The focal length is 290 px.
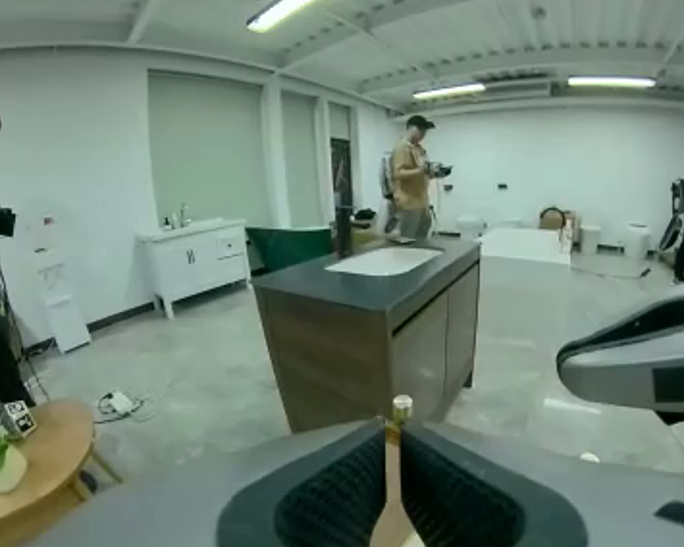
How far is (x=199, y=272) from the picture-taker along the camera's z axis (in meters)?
2.75

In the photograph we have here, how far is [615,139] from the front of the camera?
311.6cm

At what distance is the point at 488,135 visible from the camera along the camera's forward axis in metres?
4.45

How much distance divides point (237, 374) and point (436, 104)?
17.269ft

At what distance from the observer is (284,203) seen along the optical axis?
153.53 inches

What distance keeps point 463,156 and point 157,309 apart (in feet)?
17.11

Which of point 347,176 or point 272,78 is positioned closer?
point 272,78

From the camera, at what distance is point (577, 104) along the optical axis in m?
3.26

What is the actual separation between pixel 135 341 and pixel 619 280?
4.92m

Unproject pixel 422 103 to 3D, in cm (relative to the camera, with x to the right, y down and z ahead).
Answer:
(140.4, -318.5, 481.3)

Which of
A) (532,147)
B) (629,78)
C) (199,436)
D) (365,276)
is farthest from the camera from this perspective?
(532,147)

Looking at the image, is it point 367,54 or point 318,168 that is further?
point 318,168

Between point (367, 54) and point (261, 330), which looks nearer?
point (261, 330)

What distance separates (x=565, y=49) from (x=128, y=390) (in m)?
5.22

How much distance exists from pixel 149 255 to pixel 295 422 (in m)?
2.36

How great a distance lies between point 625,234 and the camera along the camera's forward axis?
3.36 metres

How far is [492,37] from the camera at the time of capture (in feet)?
8.23

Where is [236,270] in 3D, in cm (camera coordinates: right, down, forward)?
(-112.1, -3.3, 305.8)

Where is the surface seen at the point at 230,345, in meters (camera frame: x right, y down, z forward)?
(-0.801, 0.505, 2.014)

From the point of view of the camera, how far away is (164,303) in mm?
2535

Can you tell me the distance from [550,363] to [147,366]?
2.54m

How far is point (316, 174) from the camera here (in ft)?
14.60

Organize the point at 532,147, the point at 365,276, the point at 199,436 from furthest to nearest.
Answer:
the point at 532,147, the point at 199,436, the point at 365,276
